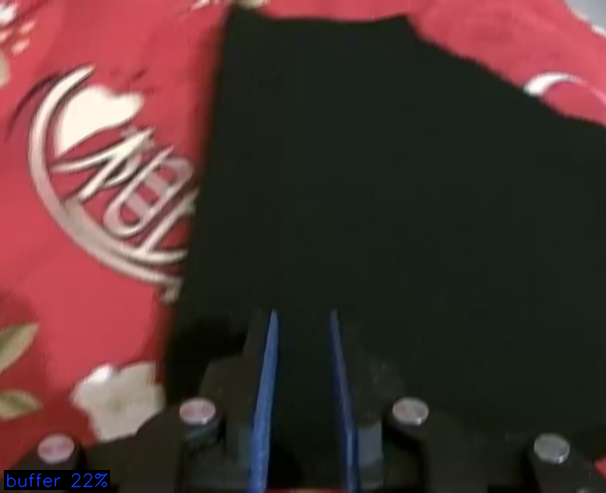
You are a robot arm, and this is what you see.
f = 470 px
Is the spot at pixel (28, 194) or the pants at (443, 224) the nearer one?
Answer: spot at pixel (28, 194)
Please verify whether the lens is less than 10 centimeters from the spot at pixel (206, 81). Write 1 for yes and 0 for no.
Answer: 0
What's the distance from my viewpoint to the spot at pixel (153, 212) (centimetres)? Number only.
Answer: 17.2
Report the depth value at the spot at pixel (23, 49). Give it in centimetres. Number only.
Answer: 18.0
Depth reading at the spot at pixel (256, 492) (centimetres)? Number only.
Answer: 7.0
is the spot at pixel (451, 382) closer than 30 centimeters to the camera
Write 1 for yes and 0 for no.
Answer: 1
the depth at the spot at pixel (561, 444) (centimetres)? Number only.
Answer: 6.8
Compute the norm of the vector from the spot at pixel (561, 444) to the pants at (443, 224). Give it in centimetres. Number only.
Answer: 13.7
